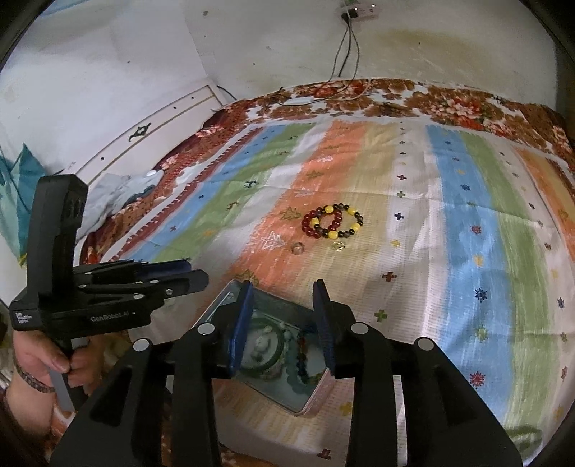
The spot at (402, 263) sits 10.7 in from the camera.
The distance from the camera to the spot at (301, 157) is 21.7 in.
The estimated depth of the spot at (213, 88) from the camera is 44.2 in.
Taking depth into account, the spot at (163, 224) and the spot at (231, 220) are 8.5 in apart.
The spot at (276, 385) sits 7.9 in from the camera.
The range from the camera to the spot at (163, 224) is 19.8 in.
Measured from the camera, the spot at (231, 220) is 17.1 in away.
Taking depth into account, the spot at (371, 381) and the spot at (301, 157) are 22.0 in apart.
